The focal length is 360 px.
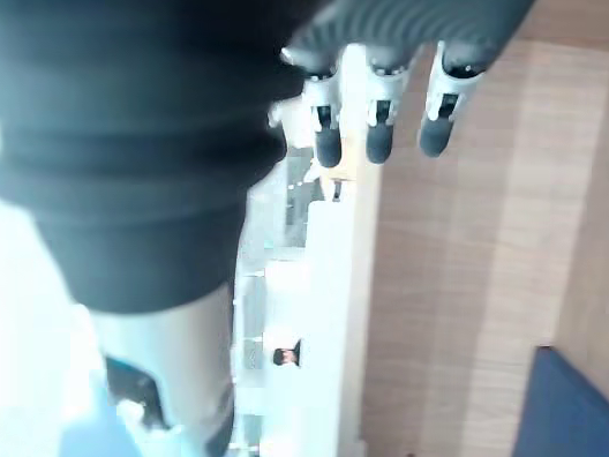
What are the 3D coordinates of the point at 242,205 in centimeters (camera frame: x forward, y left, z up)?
(6.9, 1.2, 0.4)

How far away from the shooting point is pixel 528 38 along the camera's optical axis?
17.59 inches

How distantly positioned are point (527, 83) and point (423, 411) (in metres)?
0.468

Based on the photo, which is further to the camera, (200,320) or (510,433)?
(510,433)

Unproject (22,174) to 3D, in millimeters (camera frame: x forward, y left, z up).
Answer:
(54, 41, 8)

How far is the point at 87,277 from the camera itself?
0.214 feet

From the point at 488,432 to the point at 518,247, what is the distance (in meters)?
0.276

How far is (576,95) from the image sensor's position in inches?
18.25

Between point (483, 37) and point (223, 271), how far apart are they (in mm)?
80

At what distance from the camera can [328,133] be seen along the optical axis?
17.9 cm

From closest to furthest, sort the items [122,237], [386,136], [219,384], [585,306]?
[122,237] < [219,384] < [386,136] < [585,306]

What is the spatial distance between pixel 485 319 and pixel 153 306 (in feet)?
1.733

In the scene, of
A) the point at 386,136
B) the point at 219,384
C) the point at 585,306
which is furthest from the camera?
the point at 585,306

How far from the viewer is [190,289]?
0.227ft

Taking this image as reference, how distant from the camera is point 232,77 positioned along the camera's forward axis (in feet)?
0.181

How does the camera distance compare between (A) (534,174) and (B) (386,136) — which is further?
(A) (534,174)

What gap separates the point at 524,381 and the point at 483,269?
6.81 inches

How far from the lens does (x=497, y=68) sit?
469mm

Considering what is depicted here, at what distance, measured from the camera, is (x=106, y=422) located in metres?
0.160

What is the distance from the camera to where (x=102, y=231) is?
59 mm

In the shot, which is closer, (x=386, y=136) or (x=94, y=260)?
(x=94, y=260)

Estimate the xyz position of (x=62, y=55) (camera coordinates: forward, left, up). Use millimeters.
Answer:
(47, 29, 21)

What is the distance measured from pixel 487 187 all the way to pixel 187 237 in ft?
1.650
